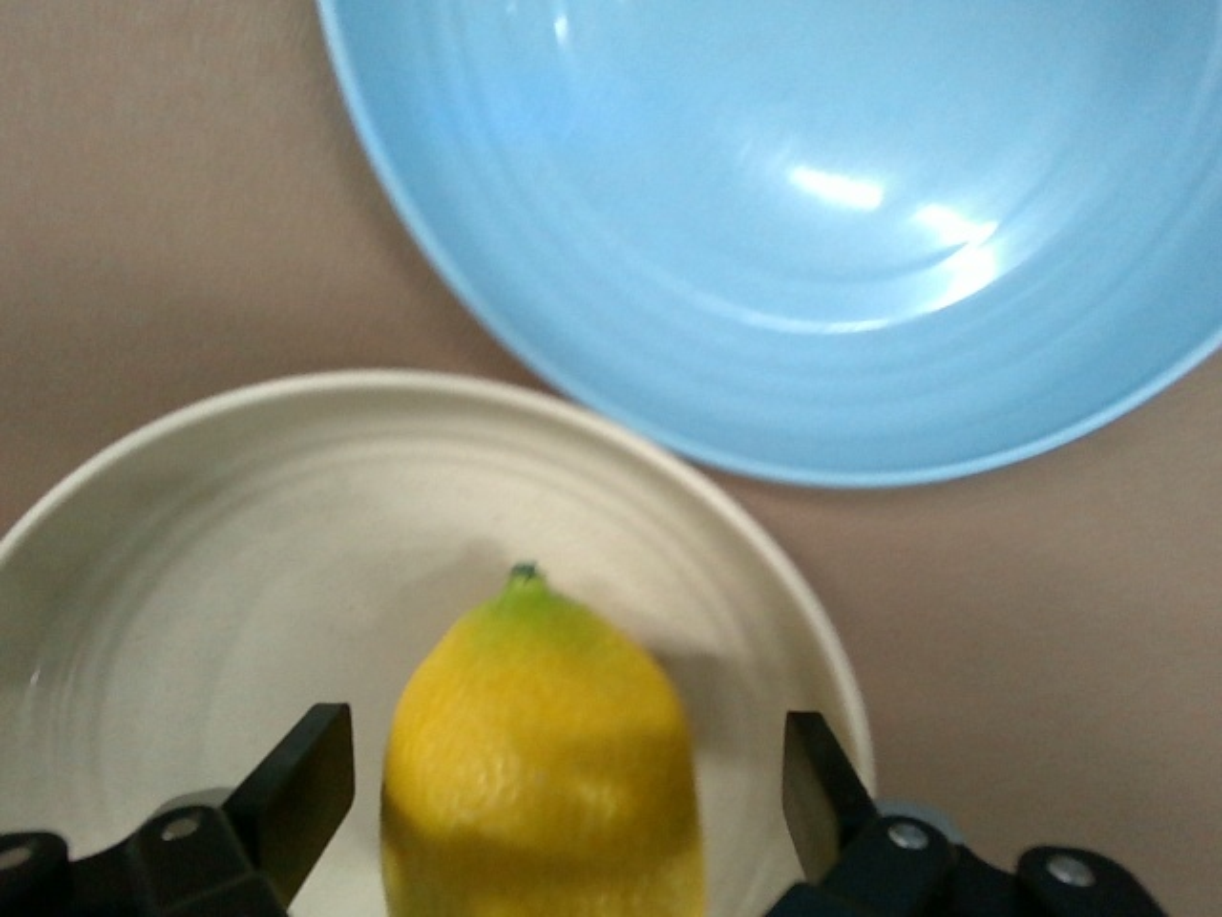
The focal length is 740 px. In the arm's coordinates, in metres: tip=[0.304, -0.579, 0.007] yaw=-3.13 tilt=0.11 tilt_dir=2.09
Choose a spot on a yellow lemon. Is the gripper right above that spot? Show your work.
Yellow lemon: at (541, 774)
Going straight down, the gripper lands at: (570, 746)
Offset right in the image ≈ -0.005 m
Offset up in the image ≈ 0.017 m (measured parallel to the ground, though from here the point appears below the landing spot)
Image right, in the arm's axes = (cos(yaw), sin(yaw)) = (cos(-3.13), sin(-3.13)) = (-1.000, -0.012)
Image up, in the arm's axes = (-sin(yaw), cos(yaw)) = (0.012, -1.000)
Move = offset right × image right + offset up × image up = -0.005 × (-1.000, -0.012) + 0.017 × (0.012, -1.000) = (0.005, -0.017) m
Target = tip + move = (0.304, -0.579) + (0.005, -0.017) = (0.309, -0.596) m
Length of the move = √(0.005² + (-0.017)²) = 0.018 m
Lined up (within 0.02 m)? 0.018 < 0.02, so yes
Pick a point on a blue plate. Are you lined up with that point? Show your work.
Blue plate: at (837, 243)
Going straight down, the gripper lands at: (570, 746)
Offset right in the image ≈ 0.059 m
Offset up in the image ≈ 0.107 m
Image right, in the arm's axes = (cos(yaw), sin(yaw)) = (cos(-3.13), sin(-3.13)) = (-1.000, -0.012)
Image up, in the arm's axes = (-sin(yaw), cos(yaw)) = (0.012, -1.000)
Move = offset right × image right + offset up × image up = 0.059 × (-1.000, -0.012) + 0.107 × (0.012, -1.000) = (-0.058, -0.108) m
Target = tip + move = (0.304, -0.579) + (-0.058, -0.108) = (0.246, -0.687) m
Length of the move = √((-0.058)² + (-0.108)²) = 0.123 m
Lined up (within 0.02 m)? 0.123 ≥ 0.02, so no
